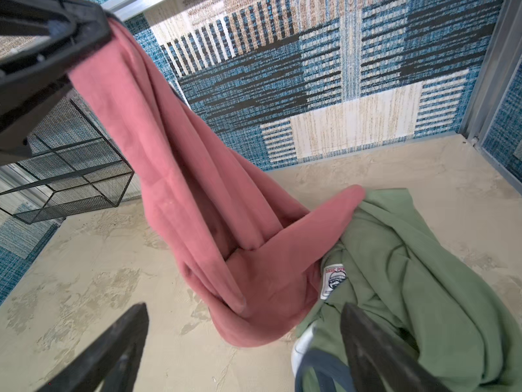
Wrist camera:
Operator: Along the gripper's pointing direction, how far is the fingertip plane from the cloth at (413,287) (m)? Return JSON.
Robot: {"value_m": 0.09}
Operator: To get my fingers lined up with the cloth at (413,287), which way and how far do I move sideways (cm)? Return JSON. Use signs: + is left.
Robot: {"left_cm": -17}
